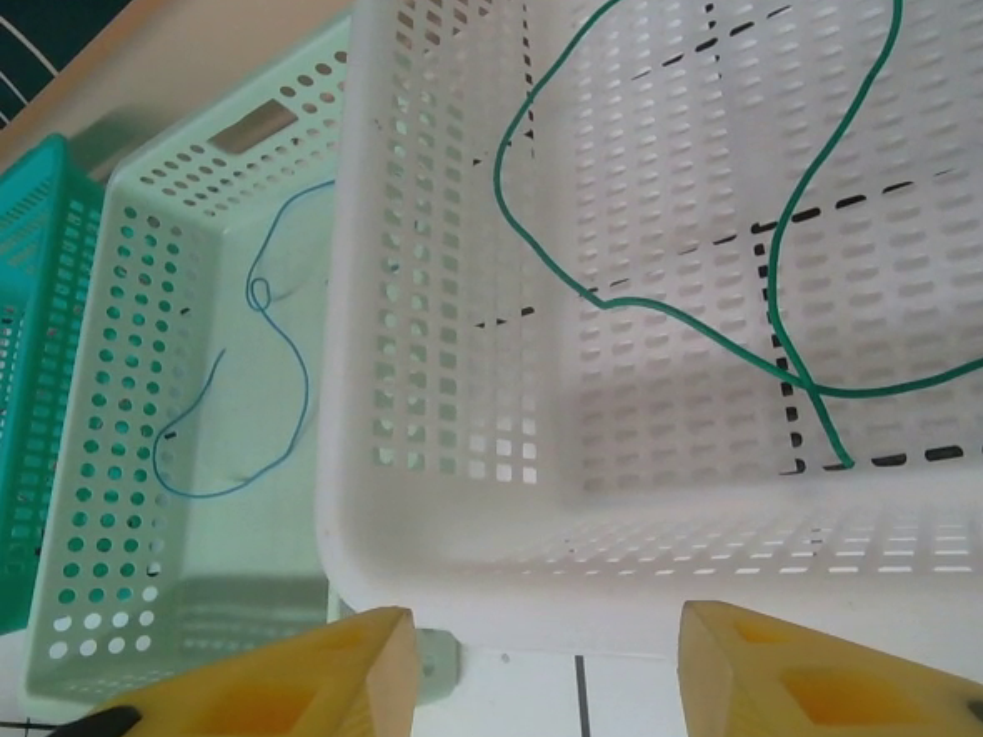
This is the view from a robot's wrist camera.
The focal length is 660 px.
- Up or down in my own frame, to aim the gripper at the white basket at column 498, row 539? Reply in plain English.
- To aim directly at the white basket at column 498, row 539, the end effector must shift, in its own frame, down.
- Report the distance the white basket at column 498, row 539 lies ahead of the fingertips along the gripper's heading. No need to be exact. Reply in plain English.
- The forward offset of the white basket at column 498, row 539 from the gripper's fingertips along the gripper's pointing direction is 12 centimetres.
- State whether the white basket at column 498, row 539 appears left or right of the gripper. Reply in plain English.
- With respect to the fingers, the white basket at column 498, row 539 is located on the left.
